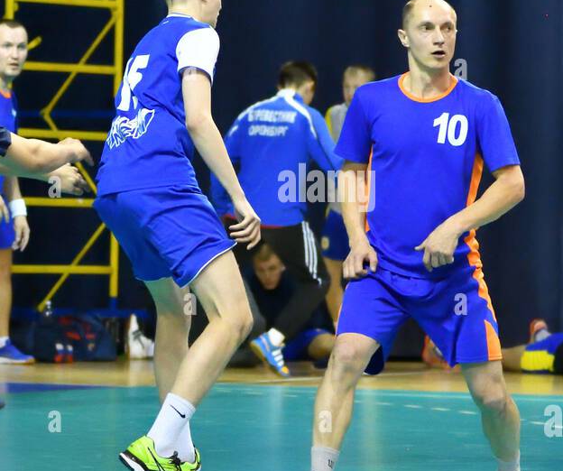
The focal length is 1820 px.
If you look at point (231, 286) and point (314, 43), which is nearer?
point (231, 286)

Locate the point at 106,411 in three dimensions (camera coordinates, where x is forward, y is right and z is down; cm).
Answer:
(1000, -95, 96)

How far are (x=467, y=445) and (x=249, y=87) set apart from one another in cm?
763

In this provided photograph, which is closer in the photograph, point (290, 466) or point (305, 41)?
point (290, 466)

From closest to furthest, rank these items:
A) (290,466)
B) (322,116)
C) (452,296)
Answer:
(452,296)
(290,466)
(322,116)

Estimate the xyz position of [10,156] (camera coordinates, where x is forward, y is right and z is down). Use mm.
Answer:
(6078, -900, -262)

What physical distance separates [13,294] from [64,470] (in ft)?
27.4

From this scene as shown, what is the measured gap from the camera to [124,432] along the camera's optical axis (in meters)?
8.95

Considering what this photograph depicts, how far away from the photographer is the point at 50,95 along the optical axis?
1567 cm

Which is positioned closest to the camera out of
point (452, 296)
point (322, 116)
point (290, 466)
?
point (452, 296)

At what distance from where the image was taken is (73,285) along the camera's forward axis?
15667 mm

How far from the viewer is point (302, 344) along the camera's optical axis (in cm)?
1458

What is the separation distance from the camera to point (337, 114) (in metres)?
14.8

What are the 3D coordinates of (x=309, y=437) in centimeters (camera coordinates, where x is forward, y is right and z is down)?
(887, 14, 98)

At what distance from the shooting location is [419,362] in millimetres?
15073

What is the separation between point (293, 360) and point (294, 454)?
22.4 feet

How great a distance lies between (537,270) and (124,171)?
8427 mm

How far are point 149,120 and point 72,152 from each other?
0.59m

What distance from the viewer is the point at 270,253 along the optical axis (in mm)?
14163

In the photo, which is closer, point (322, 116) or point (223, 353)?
point (223, 353)

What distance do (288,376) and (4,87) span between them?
3.64 m

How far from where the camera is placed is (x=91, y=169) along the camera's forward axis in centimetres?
1527

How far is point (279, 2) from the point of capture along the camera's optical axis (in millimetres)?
15687
